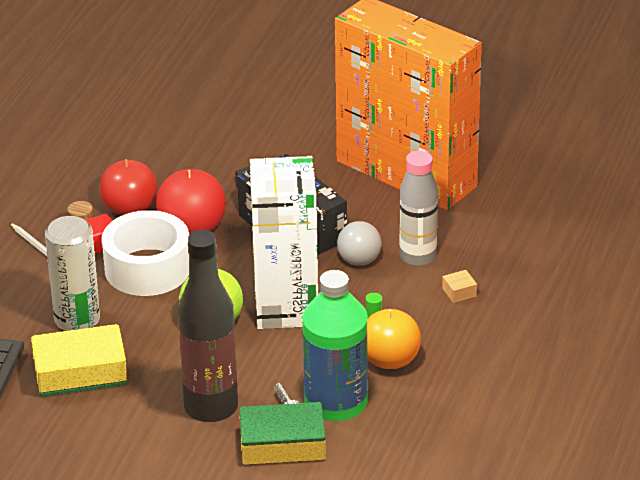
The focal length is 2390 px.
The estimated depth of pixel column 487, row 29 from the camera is 3.24 m.
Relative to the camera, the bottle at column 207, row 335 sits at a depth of 2.54 m.
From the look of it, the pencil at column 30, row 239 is 2.87 m from the camera.
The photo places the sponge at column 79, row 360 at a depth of 2.64 m.
